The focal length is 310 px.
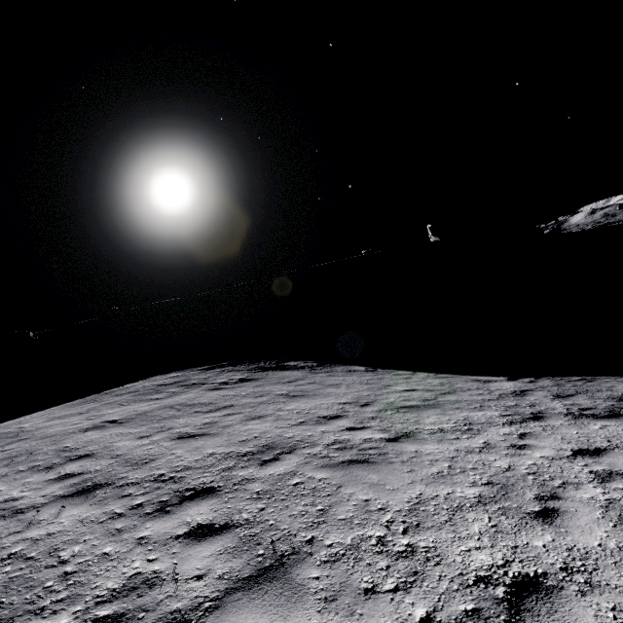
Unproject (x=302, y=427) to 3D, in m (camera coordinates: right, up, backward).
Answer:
(-0.23, -2.84, -7.61)

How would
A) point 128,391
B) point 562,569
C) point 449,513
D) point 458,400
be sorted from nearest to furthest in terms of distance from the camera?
1. point 562,569
2. point 449,513
3. point 458,400
4. point 128,391

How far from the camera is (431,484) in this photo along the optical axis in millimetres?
4500

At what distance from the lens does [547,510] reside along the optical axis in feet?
12.0

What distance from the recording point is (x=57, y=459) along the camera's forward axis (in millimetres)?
7055

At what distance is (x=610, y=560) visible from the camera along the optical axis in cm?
283

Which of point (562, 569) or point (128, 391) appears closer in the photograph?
point (562, 569)

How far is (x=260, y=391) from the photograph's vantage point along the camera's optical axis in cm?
1219

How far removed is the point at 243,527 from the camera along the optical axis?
3871mm

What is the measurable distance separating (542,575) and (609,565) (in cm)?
64

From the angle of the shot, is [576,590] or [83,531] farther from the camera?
[83,531]

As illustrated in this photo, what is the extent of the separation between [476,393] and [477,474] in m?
5.70

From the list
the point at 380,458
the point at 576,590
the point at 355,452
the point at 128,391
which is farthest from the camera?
the point at 128,391

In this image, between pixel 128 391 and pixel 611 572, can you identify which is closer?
pixel 611 572

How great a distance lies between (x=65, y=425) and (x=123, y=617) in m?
9.90

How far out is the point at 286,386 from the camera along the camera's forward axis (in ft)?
41.5

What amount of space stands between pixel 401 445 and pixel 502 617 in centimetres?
372

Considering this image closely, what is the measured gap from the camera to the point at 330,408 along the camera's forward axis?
30.1 ft

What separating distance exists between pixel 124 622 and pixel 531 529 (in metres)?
4.04

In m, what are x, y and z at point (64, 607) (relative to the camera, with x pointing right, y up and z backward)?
(-2.30, -2.76, -2.90)

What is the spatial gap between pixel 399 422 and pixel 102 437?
25.5ft

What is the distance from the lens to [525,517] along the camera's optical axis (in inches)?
140

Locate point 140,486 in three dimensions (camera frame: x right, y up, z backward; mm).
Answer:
(-2894, -2960, -5277)
